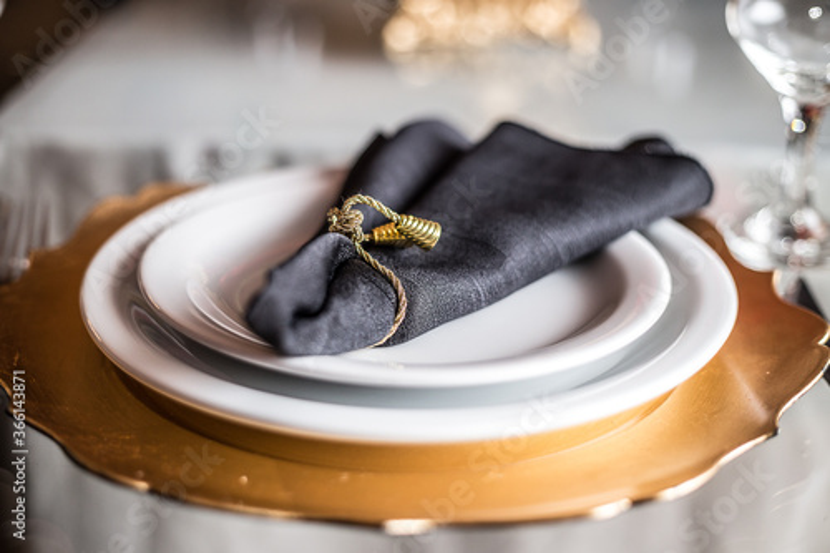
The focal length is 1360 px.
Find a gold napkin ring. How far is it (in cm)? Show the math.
Position in the image: (384, 238)
Edge pixels: (357, 195), (405, 316)
Size in pixels = sqrt((405 - 357)**2 + (316 - 195)**2) = 130 px
Physical size ~ 5.5 cm
Distance = focal length * physical size / size in pixels = 1360 * 5.5 / 130 = 57.5 cm
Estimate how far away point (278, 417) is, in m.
0.47
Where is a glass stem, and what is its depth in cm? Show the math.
Position in the image: (799, 151)
Edge pixels: (792, 211), (802, 103)
Size in pixels = sqrt((802 - 792)**2 + (211 - 103)**2) = 108 px
Physical size ~ 5.7 cm
Distance = focal length * physical size / size in pixels = 1360 * 5.7 / 108 = 71.8 cm
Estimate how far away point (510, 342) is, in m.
0.55
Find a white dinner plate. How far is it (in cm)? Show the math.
Position in the image: (395, 411)
Edge pixels: (92, 336), (704, 361)
Size in pixels = sqrt((704 - 92)**2 + (361 - 336)**2) = 613 px
Physical size ~ 22.4 cm
Distance = focal length * physical size / size in pixels = 1360 * 22.4 / 613 = 49.7 cm
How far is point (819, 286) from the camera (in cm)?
64.6
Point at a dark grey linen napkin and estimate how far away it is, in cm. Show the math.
Position in the image: (480, 234)
Edge pixels: (248, 314), (689, 158)
Size in pixels = sqrt((689 - 248)**2 + (314 - 158)**2) = 468 px
Physical size ~ 21.3 cm
Distance = focal length * physical size / size in pixels = 1360 * 21.3 / 468 = 61.9 cm
